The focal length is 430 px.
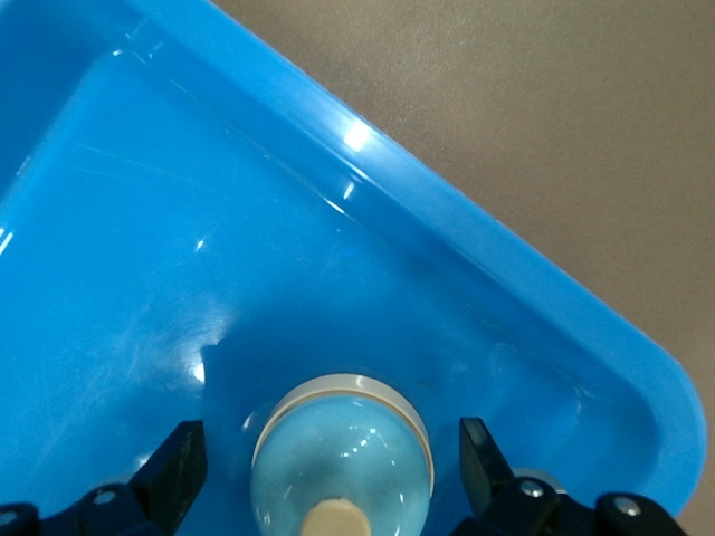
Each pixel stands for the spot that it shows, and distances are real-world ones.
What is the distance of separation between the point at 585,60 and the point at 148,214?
0.555ft

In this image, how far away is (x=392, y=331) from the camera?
163 millimetres

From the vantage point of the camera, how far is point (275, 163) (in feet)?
0.515

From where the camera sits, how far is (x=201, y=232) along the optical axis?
0.526ft

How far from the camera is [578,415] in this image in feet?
0.523

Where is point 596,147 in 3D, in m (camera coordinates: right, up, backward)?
(0.086, 0.045, -0.157)

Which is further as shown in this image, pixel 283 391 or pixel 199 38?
pixel 283 391

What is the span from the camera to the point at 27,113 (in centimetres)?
14.5

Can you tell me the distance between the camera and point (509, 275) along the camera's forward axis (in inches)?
5.10

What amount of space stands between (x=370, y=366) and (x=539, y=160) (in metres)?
0.099

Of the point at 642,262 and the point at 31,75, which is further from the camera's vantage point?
the point at 642,262

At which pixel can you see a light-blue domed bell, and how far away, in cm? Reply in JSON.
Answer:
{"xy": [340, 460], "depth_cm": 13.2}

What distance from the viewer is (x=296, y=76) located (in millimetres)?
126

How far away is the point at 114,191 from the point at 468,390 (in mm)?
152

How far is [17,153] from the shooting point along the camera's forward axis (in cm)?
15.0

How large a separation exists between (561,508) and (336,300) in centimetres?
9.4

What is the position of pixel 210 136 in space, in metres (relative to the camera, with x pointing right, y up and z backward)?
(-0.054, 0.048, -0.156)
